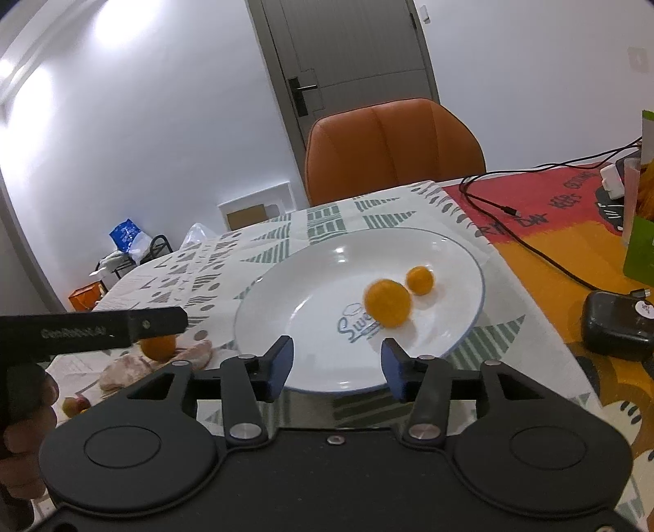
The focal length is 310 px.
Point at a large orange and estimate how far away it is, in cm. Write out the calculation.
Position in the image: (387, 300)
Edges: (368, 287), (408, 317)
Size in pixels = √((408 − 368)² + (317 − 287)²) = 50 px
Actual size ≈ 4.0 cm
Depth = focal length × actual size ÷ size in pixels = 310 × 4.0 ÷ 50 = 24.8 cm
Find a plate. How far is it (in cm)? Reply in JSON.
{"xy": [310, 296], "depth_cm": 30.9}
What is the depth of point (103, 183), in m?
1.629
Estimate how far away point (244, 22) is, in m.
1.244
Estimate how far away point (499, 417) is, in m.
0.056
